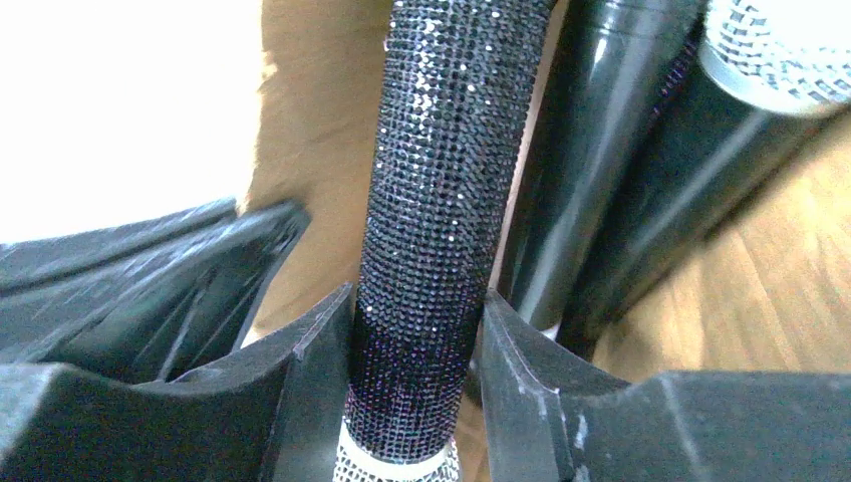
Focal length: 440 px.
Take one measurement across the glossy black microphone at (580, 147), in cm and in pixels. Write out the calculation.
Physical size ≈ 2.9 cm
Edge pixels: (535, 128), (625, 167)
Size in the image = √((625 − 535)² + (167 − 128)²) = 98 px
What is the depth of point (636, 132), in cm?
12.1
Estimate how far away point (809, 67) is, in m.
0.090
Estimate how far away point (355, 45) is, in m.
0.140
